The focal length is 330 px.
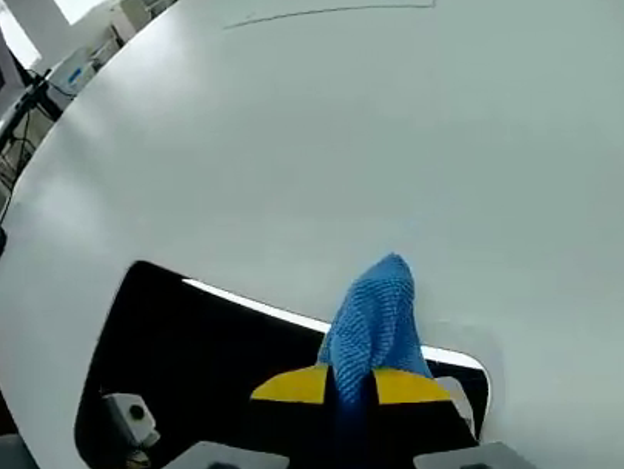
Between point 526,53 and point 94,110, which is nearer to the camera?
point 526,53

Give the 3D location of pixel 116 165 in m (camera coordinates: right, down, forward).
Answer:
(-0.208, -0.070, 0.293)

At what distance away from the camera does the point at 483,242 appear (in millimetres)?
143

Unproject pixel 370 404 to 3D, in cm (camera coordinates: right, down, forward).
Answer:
(1.6, 4.8, 8.2)

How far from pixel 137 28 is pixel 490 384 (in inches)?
178.00

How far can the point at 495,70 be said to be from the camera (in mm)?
201

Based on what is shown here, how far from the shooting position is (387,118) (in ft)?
0.671

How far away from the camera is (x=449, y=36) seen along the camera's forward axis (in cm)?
24.0

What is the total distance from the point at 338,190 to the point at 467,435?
14.7 cm

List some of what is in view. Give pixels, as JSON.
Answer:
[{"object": "mirror", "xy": [207, 358]}]

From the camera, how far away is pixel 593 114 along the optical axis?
0.154 meters

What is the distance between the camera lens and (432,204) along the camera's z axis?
16.3 cm

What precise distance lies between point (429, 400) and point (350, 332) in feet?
0.111

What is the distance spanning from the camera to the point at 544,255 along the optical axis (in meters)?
0.129

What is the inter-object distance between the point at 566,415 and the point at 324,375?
110 millimetres

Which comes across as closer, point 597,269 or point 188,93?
point 597,269

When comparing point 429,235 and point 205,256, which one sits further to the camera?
point 205,256

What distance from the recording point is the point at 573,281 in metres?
0.117
